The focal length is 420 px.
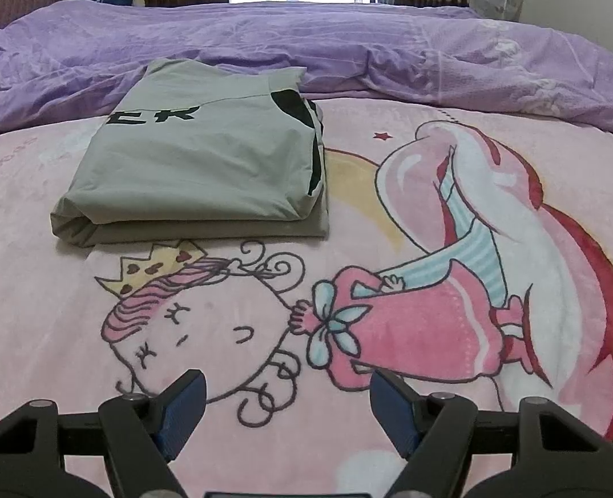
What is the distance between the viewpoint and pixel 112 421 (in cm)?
7.6

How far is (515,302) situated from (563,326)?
0.05m

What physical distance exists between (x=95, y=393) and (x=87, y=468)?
0.07 m

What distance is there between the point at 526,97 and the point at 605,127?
19.0cm

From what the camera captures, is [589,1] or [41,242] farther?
[589,1]

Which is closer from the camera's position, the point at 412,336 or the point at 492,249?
the point at 412,336

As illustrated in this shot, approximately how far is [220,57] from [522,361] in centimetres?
68.6

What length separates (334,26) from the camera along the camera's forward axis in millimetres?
812

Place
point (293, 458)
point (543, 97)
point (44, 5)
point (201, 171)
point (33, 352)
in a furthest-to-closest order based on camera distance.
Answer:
point (44, 5), point (543, 97), point (201, 171), point (33, 352), point (293, 458)

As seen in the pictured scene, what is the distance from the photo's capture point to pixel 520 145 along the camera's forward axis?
559mm

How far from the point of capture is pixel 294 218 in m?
0.37

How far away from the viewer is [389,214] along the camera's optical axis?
41.9cm

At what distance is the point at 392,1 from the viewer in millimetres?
2422

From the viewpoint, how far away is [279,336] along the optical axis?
11.69 inches

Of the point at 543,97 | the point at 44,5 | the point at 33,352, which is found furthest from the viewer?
the point at 44,5

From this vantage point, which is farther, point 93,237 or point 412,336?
point 93,237

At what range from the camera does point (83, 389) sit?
25.1 centimetres

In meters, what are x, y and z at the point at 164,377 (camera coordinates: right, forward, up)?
(-0.095, 0.266, -0.086)

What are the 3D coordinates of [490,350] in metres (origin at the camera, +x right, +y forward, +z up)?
(0.134, 0.283, -0.072)

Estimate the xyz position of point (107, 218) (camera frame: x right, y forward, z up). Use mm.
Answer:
(-181, 359, 30)

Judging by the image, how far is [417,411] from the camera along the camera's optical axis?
92mm

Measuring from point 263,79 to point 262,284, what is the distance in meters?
0.34

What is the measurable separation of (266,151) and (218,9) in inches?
61.95
